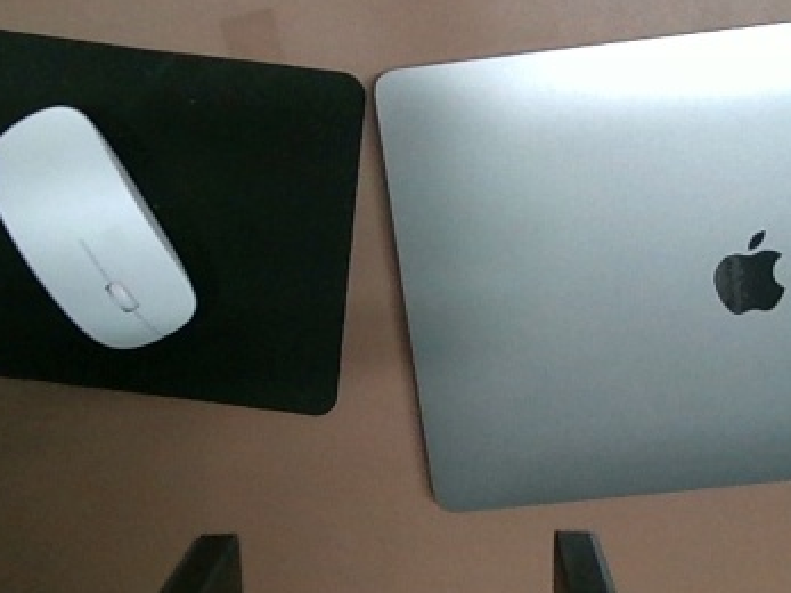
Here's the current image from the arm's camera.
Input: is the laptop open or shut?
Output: it's shut
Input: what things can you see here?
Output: a mouse, a mouse pad, a laptop and the tips of two gripper fingers.
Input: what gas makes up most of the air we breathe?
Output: nitrogen
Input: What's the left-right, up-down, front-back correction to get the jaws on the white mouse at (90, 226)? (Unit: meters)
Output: left: 0.144 / up: 0.050 / forward: 0.214
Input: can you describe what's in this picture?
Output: a white computer mouse sits on a black mouse pad next to a silver laptop with an apple logo, all on a brown surface.
